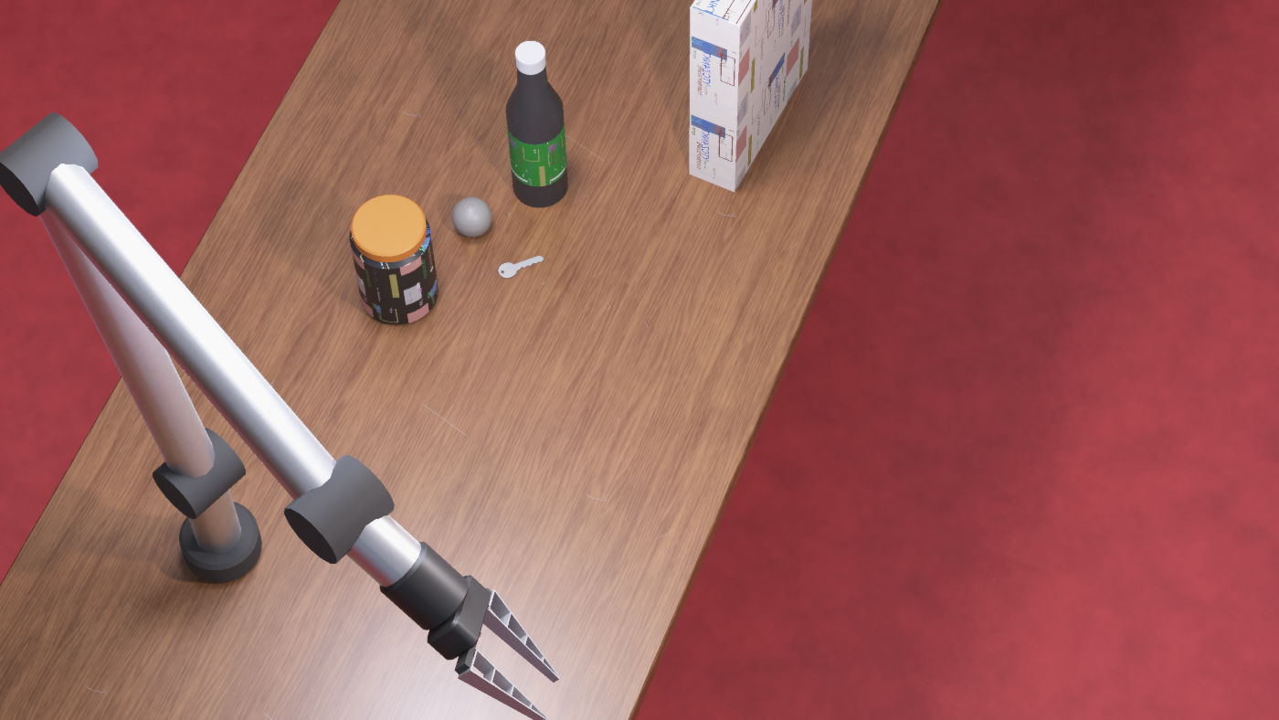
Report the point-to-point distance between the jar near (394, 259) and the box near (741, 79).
Just about 0.40 m.
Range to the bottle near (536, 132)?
It's 2.74 m away.
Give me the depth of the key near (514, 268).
2.81 m.
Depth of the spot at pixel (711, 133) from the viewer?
Estimated at 2.79 m.
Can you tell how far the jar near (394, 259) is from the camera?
It's about 2.67 m away.
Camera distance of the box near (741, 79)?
Maybe 2.70 m.
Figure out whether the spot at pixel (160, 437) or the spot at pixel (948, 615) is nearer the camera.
The spot at pixel (160, 437) is nearer the lens.
